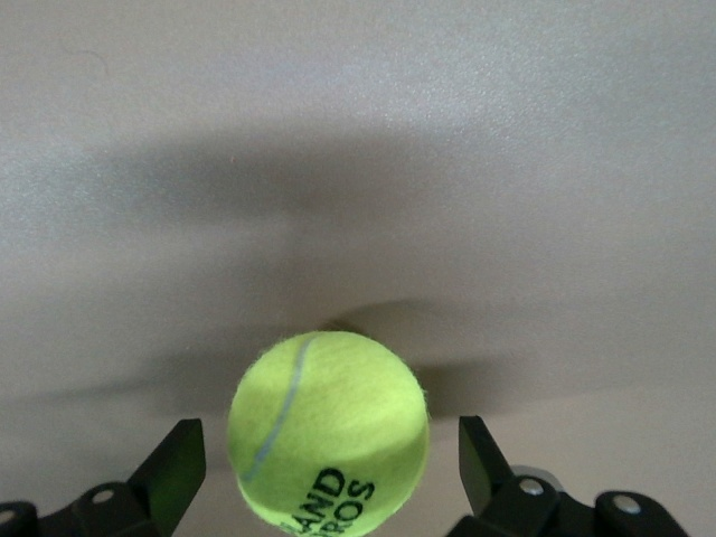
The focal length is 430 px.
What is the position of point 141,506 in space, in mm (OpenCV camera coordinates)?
(-55, 59, 107)

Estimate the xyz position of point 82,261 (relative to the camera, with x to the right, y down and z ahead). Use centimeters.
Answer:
(-11.1, -0.4, 17.1)

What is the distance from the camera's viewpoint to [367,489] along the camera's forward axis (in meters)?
0.125

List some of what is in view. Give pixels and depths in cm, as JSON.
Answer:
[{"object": "fuzzy yellow-green tennis ball", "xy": [328, 431], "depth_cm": 12.4}]

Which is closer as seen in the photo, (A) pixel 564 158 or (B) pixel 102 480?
(A) pixel 564 158

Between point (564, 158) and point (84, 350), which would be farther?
point (84, 350)

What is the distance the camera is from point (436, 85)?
0.493 feet

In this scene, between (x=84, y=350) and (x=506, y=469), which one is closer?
(x=506, y=469)

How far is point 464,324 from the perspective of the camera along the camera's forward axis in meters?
0.175

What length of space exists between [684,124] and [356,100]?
0.116m

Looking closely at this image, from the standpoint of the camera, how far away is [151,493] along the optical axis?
0.113 meters

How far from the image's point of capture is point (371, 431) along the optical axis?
0.415 ft

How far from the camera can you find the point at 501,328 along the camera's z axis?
17.5 centimetres

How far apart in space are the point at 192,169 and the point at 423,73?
90 millimetres

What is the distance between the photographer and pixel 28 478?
0.201 metres

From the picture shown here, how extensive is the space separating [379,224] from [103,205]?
10.6 centimetres

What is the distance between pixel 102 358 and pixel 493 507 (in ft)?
0.542

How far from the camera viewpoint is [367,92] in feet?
0.496
